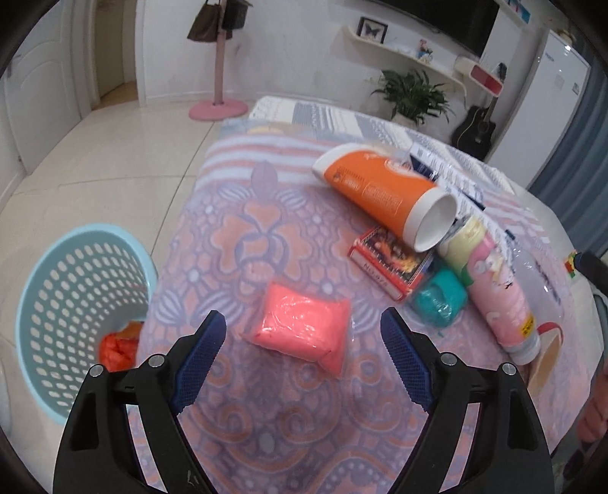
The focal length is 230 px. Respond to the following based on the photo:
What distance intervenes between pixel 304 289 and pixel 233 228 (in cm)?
7.3

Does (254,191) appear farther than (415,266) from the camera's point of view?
Yes

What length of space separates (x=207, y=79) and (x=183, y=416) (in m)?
1.74

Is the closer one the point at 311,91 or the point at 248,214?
the point at 248,214

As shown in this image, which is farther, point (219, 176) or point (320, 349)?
point (219, 176)

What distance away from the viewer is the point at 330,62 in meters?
1.15

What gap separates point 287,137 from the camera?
0.925 ft

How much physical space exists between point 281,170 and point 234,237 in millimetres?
99

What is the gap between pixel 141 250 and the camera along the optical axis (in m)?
0.22

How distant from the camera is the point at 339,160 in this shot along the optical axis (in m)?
0.19

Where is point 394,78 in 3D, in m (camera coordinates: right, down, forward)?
(0.556, -1.056, 1.068)

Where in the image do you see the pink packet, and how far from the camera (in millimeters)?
(304, 331), 120 millimeters

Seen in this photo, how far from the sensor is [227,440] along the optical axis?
0.09 metres

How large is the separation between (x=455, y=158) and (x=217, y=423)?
0.60 metres

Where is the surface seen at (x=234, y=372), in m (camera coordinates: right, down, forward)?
(-0.041, 0.070, 0.120)

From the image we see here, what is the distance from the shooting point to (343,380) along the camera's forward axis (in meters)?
0.13

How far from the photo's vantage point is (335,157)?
0.638ft

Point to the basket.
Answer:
(75,323)

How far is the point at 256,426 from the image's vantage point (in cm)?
10.3
